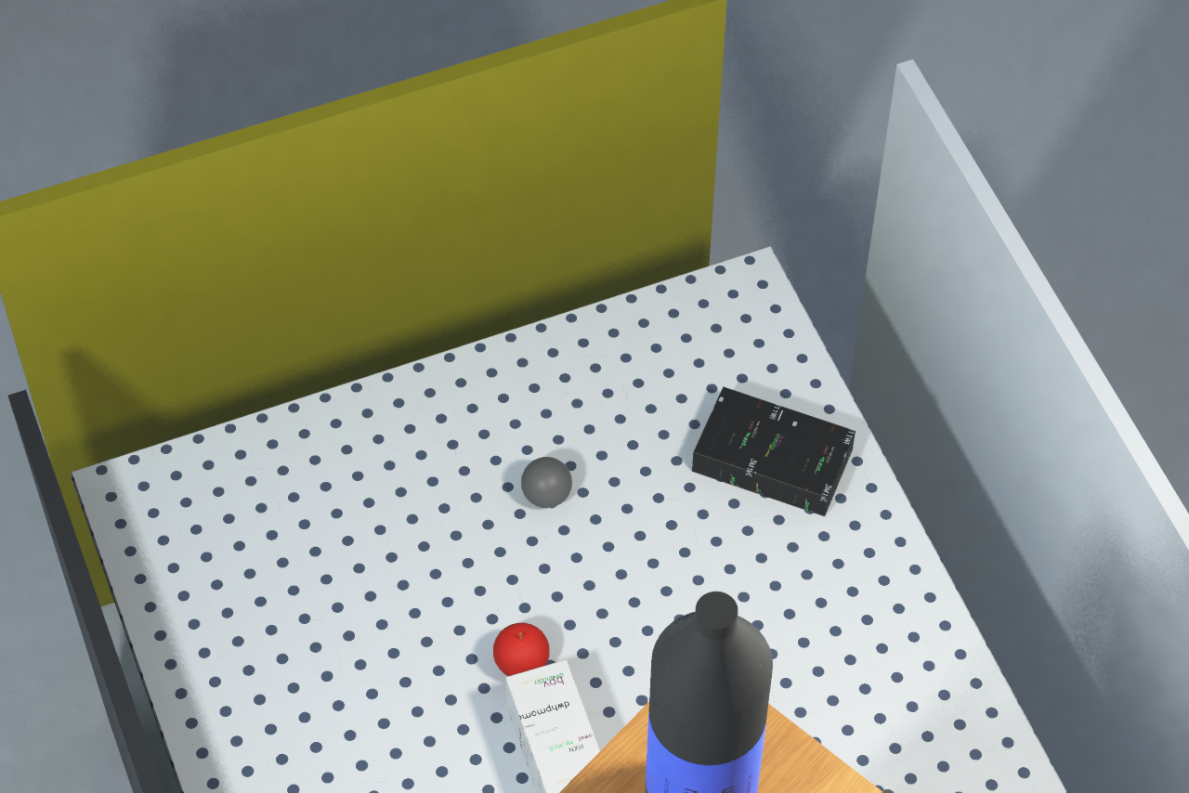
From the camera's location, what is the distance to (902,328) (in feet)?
10.998

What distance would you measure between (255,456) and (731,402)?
53.7cm

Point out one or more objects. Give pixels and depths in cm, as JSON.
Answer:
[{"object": "ball", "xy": [546, 482], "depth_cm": 301.8}, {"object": "box", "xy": [773, 451], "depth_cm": 305.5}]

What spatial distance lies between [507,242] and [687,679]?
4.860ft

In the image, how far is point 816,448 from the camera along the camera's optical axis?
3058 millimetres

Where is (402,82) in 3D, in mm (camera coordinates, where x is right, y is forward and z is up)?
(-215, 3085, 352)

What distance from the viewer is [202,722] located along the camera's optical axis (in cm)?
291.2

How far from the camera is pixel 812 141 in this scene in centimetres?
413.2

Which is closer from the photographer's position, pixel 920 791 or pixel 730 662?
pixel 730 662

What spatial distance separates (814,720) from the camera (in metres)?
2.918

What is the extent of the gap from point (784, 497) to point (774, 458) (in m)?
0.045

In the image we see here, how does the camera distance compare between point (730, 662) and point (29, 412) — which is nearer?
point (730, 662)

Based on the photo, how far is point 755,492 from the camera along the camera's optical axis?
3.072 m

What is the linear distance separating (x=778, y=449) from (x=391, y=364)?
0.641 m

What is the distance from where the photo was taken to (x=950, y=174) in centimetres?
303.6

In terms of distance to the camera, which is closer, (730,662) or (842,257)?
(730,662)

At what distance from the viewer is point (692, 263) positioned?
357.0 centimetres

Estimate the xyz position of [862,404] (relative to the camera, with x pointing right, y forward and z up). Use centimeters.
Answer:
(35.0, 359.8, -1.0)
